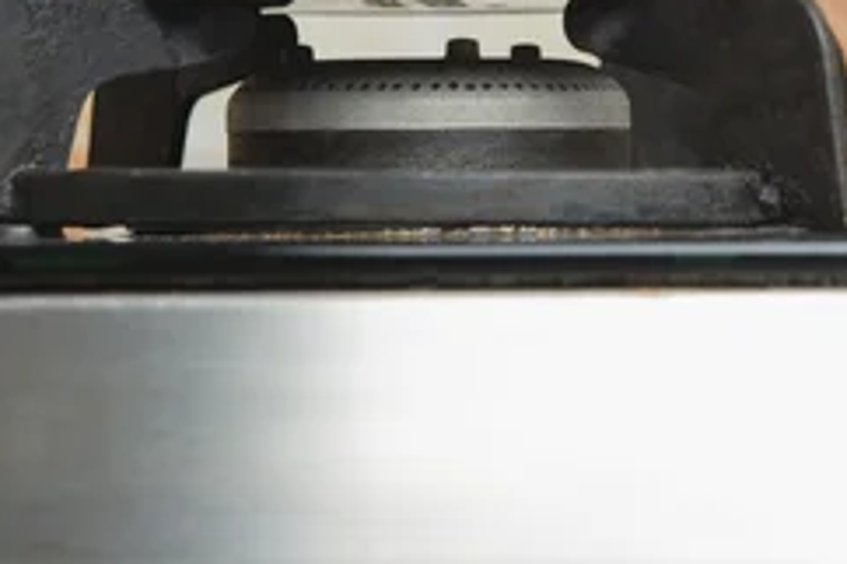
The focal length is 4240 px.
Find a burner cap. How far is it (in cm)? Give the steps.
Pixel: (432, 113)
Endpoints: (225, 117), (628, 110)
Apparent size = sqrt((628 - 225)^2 + (117 - 110)^2) = 403 px
True size ≈ 8.2 cm
Depth = focal length * true size / apparent size = 4240 * 8.2 / 403 = 86.3 cm
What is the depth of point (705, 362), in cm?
69.9
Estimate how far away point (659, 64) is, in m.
0.872
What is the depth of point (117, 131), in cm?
95.6
